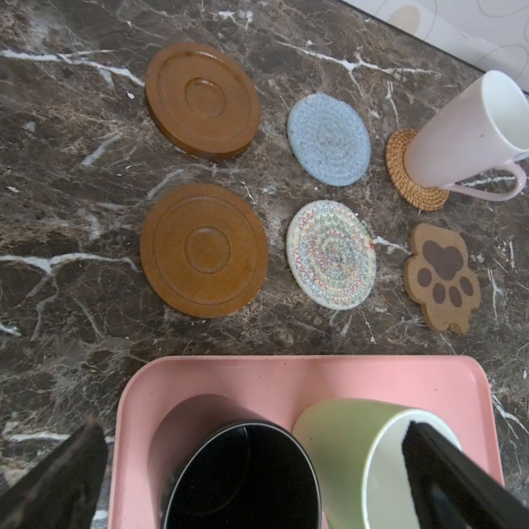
Can you tell me whether the whitish woven round at [330, 254] or the blue-grey round at [329, 140] is closer to the gripper's fingertips? Answer: the whitish woven round
Is the orange rattan coaster at [400, 175] beyond a 0.2 meters straight-line reach from the fingertips of the gripper? Answer: yep
